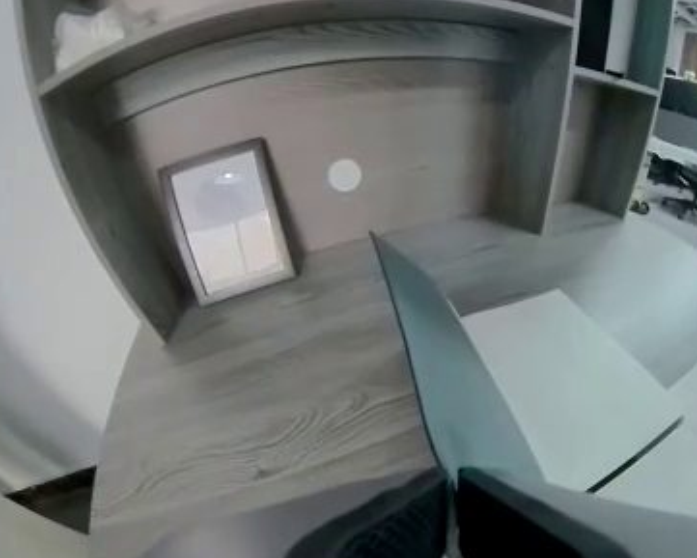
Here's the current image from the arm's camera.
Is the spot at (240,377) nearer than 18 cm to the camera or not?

no

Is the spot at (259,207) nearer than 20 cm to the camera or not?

no

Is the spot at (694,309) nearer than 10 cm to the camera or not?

no

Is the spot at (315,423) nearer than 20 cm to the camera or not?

no

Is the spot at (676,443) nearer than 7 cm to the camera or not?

no

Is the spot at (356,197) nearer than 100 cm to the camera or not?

yes

